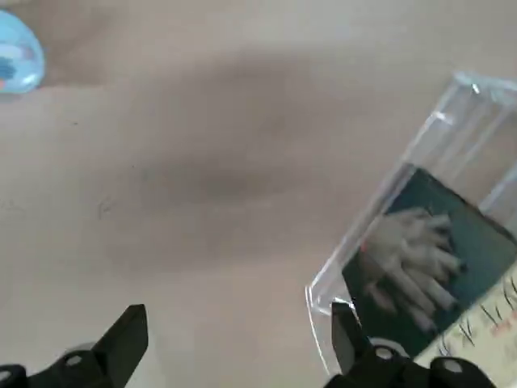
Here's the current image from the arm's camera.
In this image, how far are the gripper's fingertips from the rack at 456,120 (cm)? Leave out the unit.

30.5

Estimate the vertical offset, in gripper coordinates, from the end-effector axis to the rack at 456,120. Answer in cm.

up by 11.2

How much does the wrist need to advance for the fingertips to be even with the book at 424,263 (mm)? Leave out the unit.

130

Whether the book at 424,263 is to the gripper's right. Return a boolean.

True

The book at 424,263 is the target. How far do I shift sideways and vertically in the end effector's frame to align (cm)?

right by 16.0, down by 2.3

